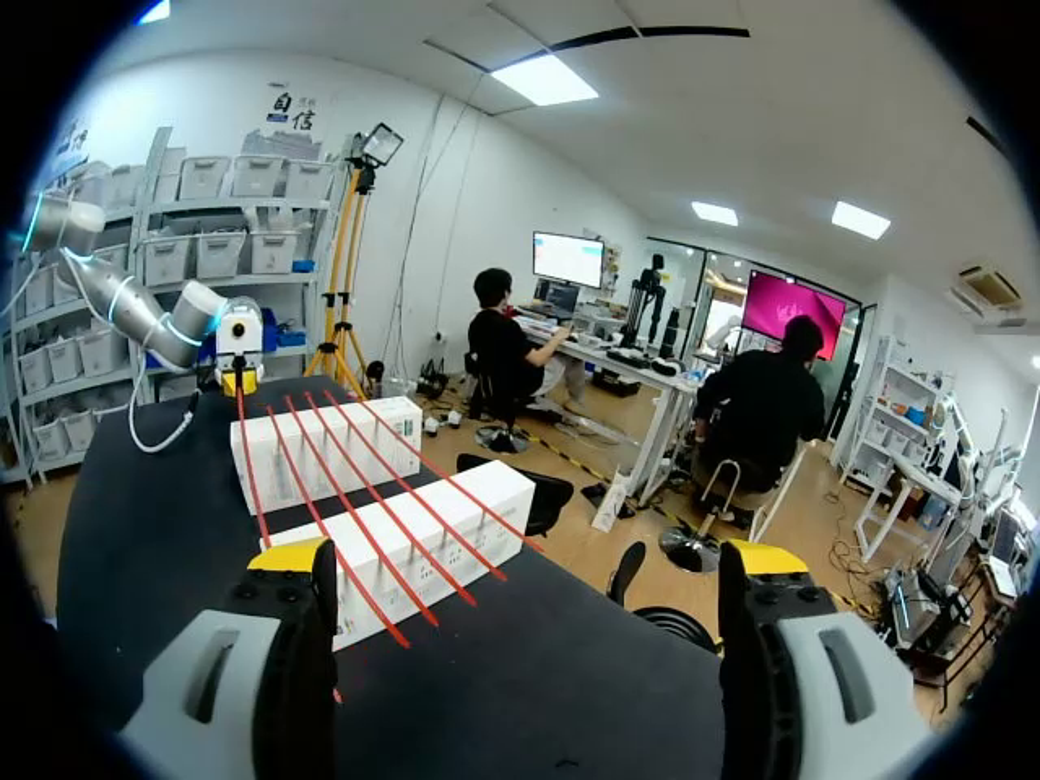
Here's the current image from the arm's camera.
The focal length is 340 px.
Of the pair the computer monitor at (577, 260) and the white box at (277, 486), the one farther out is the computer monitor.
